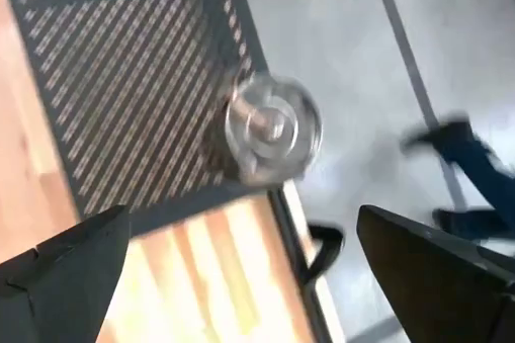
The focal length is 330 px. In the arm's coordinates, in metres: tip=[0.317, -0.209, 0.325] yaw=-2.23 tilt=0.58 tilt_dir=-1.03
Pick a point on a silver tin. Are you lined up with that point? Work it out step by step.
Silver tin: pixel (274, 125)
Where the gripper would land: (180, 219)
Error right in the picture ≈ 0.056 m
Error up in the picture ≈ 0.066 m
Picture right, in the arm's axes = (cos(yaw), sin(yaw)) = (cos(-2.23), sin(-2.23)) = (-0.612, -0.790)
Picture up, in the arm's axes = (-sin(yaw), cos(yaw)) = (0.790, -0.612)
Move = error right · picture right + error up · picture up = 0.056 · (-0.612, -0.790) + 0.066 · (0.790, -0.612) = (0.018, -0.085) m
Goal = tip + move = (0.317, -0.209) + (0.018, -0.085) = (0.335, -0.294) m
Distance to move = √(0.018² + (-0.085)²) = 0.087 m
Lined up (within 0.02 m)? 0.087 ≥ 0.02, so no
